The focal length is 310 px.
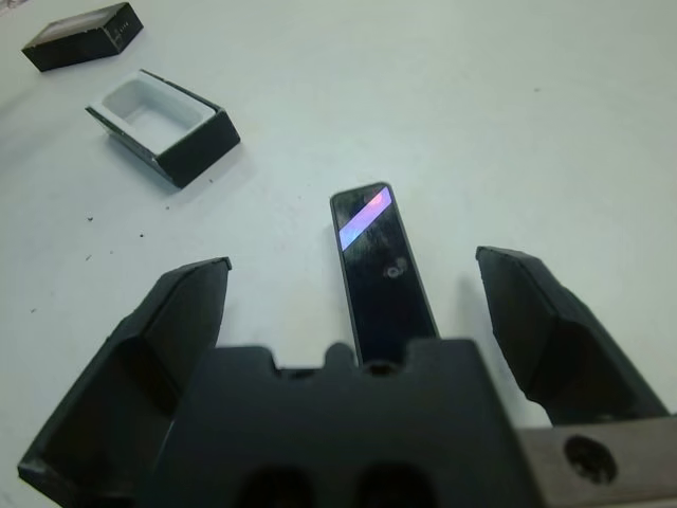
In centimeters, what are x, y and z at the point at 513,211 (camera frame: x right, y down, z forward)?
(7.1, -2.6, 13.5)

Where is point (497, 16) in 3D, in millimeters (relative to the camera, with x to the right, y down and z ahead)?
(108, -186, 225)

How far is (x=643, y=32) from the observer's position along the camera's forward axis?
0.190 m

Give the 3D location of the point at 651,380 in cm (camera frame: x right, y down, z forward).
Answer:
(9.3, 3.4, 9.5)

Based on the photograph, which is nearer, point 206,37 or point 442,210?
point 442,210

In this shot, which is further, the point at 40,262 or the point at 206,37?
the point at 206,37

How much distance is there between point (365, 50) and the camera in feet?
0.747

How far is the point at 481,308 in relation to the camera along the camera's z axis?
0.381 ft

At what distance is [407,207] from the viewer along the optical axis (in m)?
0.145

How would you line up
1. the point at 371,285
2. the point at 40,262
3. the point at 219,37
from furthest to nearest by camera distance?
the point at 219,37 > the point at 40,262 > the point at 371,285

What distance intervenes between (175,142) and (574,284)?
19.7 cm

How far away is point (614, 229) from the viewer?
12.3 cm

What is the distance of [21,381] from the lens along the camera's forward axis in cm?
13.1

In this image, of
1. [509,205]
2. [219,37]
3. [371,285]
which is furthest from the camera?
[219,37]

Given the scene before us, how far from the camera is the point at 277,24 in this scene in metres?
0.276

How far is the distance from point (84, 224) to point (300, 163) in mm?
129

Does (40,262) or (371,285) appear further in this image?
(40,262)

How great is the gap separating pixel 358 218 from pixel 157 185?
133 millimetres

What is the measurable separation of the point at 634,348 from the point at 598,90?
146mm

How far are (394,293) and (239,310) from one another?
6.7 centimetres

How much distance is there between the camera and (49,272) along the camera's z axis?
162mm

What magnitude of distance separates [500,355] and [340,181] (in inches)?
4.27

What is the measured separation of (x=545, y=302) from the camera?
76mm
